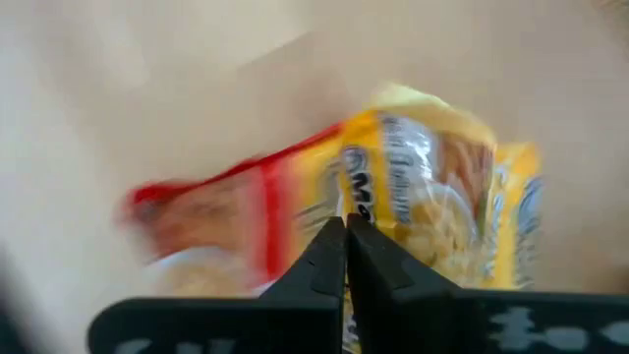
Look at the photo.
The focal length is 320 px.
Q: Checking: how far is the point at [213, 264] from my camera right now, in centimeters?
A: ~16.2 centimeters
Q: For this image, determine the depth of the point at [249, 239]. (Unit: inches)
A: ~6.3 inches
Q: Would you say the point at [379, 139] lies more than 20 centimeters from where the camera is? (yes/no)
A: no
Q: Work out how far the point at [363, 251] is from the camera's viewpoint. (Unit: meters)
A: ~0.079 meters
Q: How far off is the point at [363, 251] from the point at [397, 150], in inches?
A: ~1.7 inches
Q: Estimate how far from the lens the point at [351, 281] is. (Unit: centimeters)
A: ~9.0 centimeters
